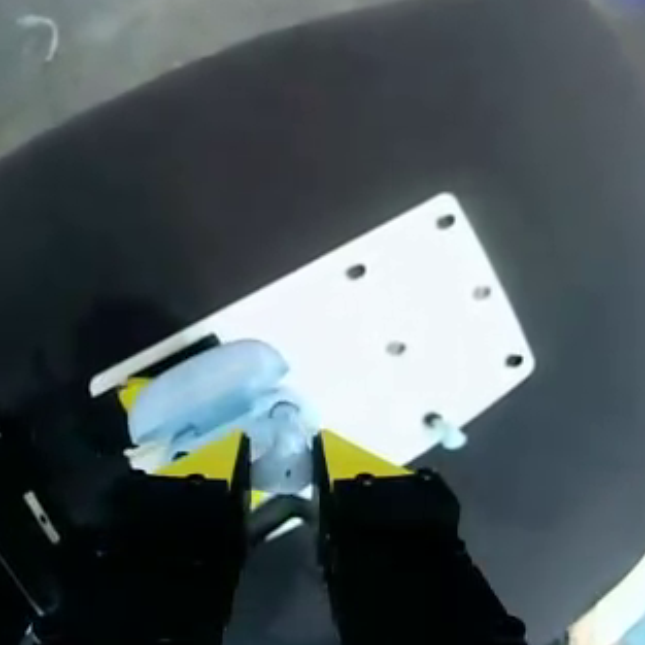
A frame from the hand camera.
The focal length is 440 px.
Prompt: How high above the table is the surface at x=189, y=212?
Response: About 0 mm

